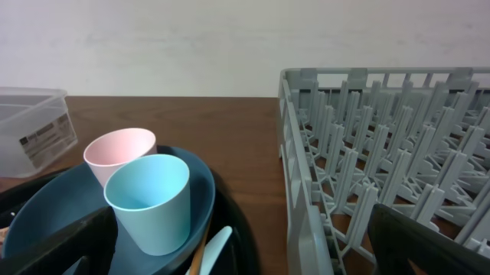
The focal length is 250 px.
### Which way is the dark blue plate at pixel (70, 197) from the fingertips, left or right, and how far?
Looks like 20.3cm to the left.

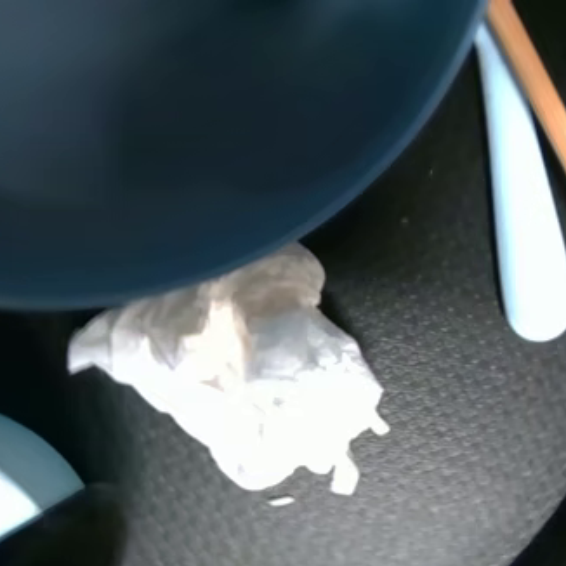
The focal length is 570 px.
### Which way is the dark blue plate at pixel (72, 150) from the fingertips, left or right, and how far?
Looks like 8.3cm to the left.

